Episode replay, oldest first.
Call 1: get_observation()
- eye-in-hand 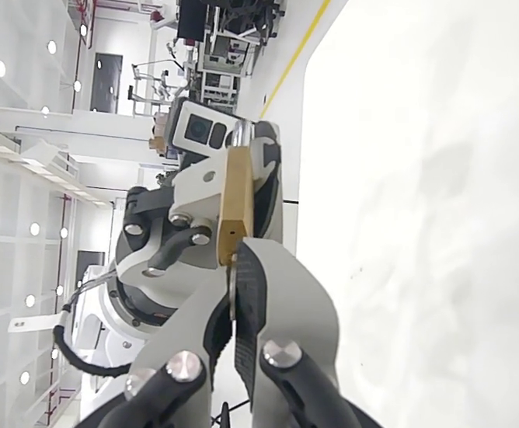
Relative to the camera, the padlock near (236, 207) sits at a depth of 0.4 ft.
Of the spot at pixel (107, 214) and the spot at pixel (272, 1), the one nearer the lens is the spot at pixel (272, 1).
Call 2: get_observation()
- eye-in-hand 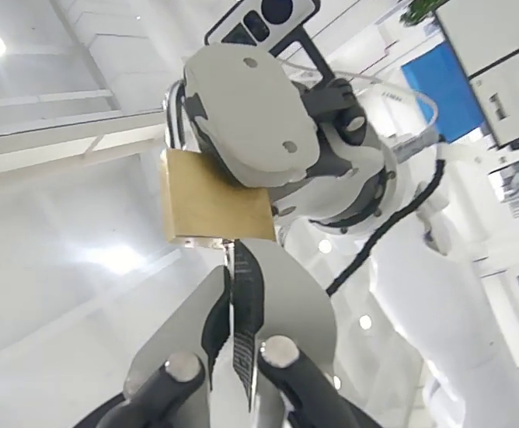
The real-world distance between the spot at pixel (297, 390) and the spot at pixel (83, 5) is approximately 15.3 ft.
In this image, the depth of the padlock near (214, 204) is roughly 0.4 ft.
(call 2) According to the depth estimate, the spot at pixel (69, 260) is 9.6 ft from the camera.
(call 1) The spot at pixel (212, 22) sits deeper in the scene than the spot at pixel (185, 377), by 14.7 ft.
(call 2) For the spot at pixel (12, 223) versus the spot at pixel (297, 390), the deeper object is the spot at pixel (12, 223).
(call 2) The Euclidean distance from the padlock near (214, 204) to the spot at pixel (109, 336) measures 10.6 ft.
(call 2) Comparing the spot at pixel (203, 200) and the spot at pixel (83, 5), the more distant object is the spot at pixel (83, 5).
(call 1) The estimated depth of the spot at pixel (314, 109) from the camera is 2.0 ft.
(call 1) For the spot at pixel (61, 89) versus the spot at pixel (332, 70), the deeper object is the spot at pixel (61, 89).
